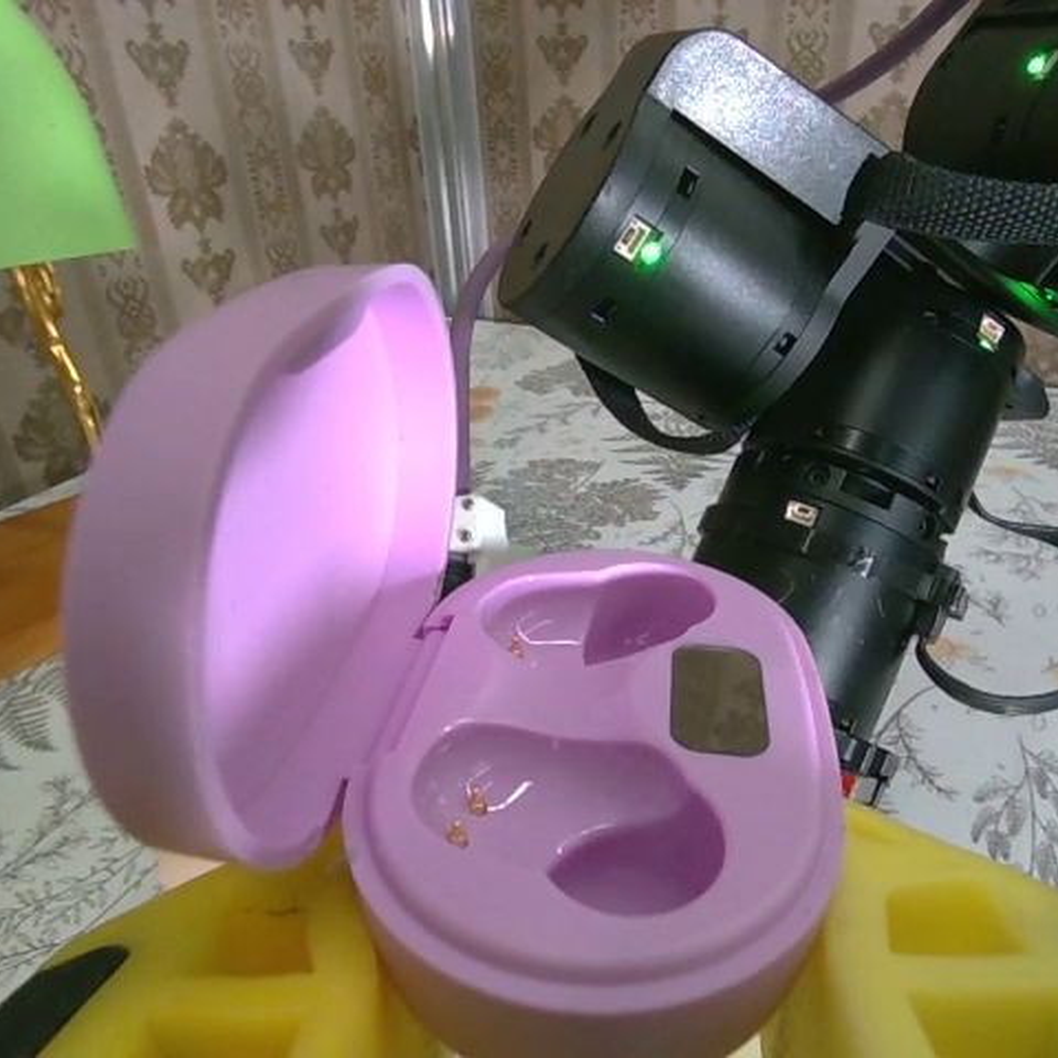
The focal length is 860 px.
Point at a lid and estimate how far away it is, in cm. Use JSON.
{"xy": [261, 541], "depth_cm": 7.4}
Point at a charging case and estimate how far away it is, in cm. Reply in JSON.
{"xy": [569, 761], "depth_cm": 7.2}
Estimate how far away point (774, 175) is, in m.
0.17
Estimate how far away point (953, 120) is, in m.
0.20
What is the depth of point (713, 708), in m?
0.07
